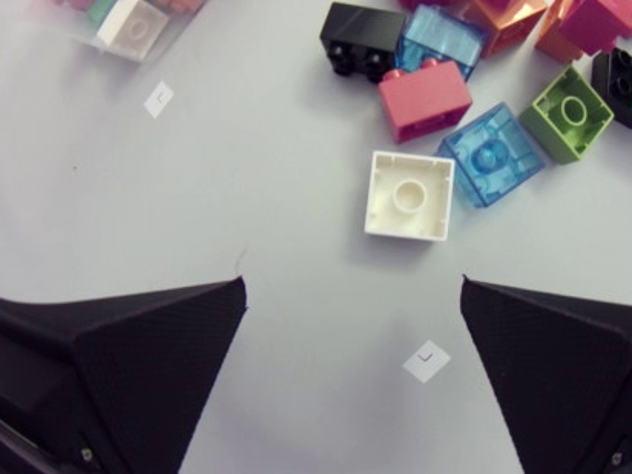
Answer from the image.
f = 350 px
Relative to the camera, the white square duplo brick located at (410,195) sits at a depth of 0.13 m.
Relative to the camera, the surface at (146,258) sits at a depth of 0.18 m.
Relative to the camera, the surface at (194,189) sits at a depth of 0.17 m.
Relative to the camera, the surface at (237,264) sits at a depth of 0.17 m.
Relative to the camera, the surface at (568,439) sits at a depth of 0.05 m.
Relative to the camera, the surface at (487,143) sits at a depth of 0.12 m.
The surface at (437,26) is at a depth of 0.11 m.
